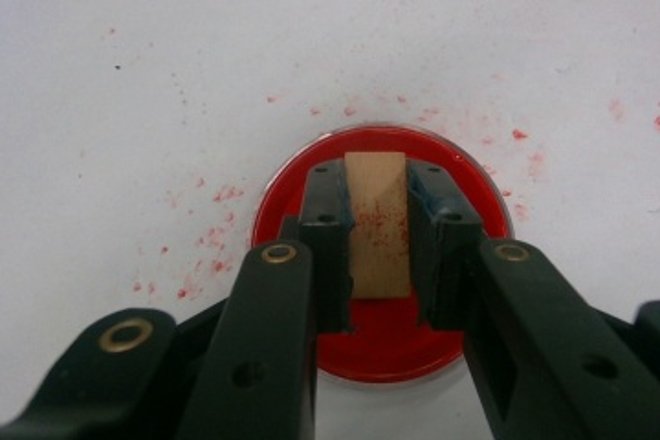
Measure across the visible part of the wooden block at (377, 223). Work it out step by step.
Physical size: about 3.7 cm
Edge pixels: (374, 153), (382, 298)
Size in the image = sqrt((382 - 374)^2 + (298 - 153)^2) = 145 px
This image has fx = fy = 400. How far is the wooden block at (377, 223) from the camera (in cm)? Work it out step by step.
Depth = focal length * physical size / size in the image = 400 * 3.7 / 145 = 10.2 cm
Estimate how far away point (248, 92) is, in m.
0.144
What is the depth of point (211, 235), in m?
0.136
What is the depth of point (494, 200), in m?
0.115
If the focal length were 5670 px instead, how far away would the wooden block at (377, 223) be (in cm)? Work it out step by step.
Depth = focal length * physical size / size in the image = 5670 * 3.7 / 145 = 144.7 cm
